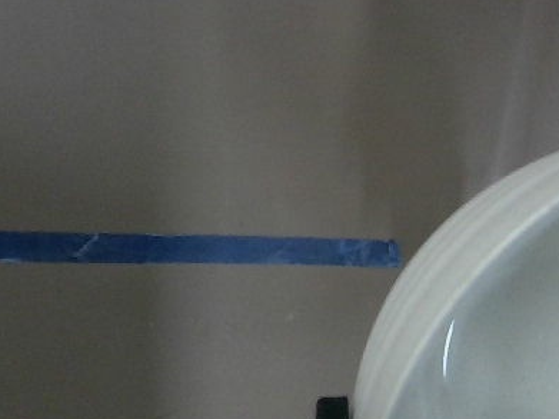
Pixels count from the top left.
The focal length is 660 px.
the point at (338, 249) range from camera: 203 millimetres
straight-line distance the point at (382, 117) to the point at (266, 245): 51 millimetres
straight-line distance the point at (393, 242) to the point at (230, 249): 50 millimetres
